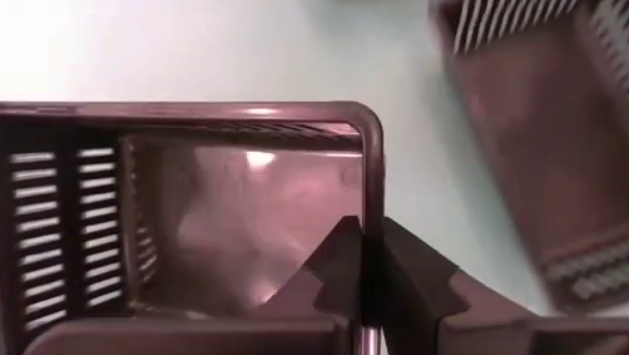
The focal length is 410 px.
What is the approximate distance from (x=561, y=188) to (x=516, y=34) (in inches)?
3.76

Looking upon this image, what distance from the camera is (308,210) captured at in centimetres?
14.5

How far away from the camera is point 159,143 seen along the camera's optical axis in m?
0.162

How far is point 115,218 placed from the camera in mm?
169

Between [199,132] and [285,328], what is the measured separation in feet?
0.420

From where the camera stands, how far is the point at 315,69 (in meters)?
0.260

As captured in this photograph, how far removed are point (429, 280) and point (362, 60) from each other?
209mm

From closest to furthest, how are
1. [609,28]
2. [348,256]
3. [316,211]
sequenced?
[348,256] → [316,211] → [609,28]

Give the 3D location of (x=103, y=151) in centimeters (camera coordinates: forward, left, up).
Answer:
(16.4, 8.4, 1.1)

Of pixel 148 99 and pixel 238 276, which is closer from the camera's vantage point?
pixel 238 276

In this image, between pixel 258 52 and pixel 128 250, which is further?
pixel 258 52

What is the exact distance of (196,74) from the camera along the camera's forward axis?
0.266 meters

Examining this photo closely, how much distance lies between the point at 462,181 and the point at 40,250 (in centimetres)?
21.1

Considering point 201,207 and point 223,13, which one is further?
point 223,13

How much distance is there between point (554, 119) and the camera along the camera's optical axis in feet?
0.779

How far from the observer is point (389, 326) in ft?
0.281

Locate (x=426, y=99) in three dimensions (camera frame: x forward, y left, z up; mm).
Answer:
(249, -70, 48)

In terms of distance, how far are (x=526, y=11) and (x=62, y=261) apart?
252 millimetres

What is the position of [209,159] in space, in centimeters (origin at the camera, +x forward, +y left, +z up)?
(15.6, 4.0, 0.7)

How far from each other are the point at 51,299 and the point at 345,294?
0.137 metres

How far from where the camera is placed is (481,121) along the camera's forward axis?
23.5cm

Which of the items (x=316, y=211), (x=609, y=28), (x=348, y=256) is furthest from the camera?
(x=609, y=28)

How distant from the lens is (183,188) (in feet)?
0.531
